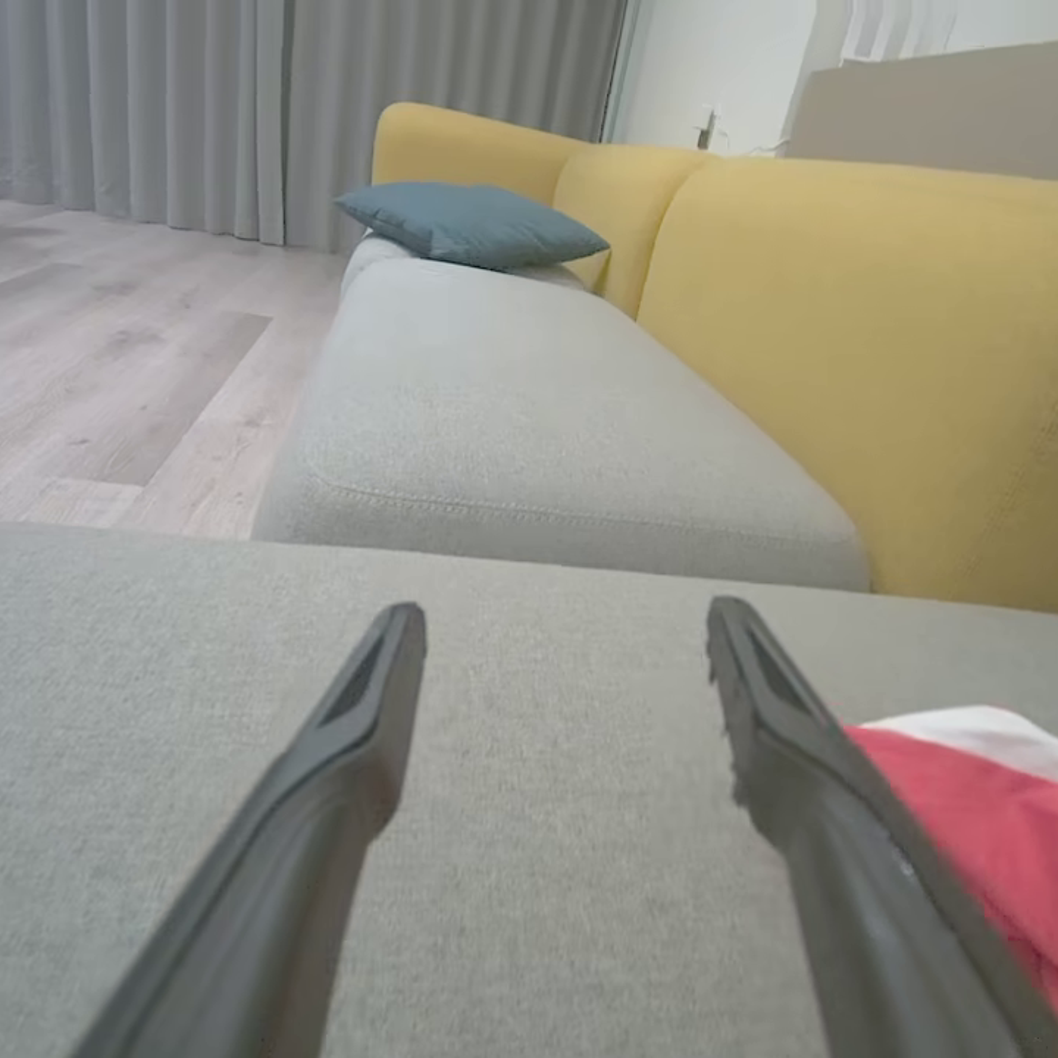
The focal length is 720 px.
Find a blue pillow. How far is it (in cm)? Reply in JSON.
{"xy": [479, 225], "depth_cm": 154.2}
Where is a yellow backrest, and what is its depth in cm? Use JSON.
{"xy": [1021, 350], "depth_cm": 59.8}
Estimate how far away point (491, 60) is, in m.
3.146
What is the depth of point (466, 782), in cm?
25.8
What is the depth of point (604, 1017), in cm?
19.6
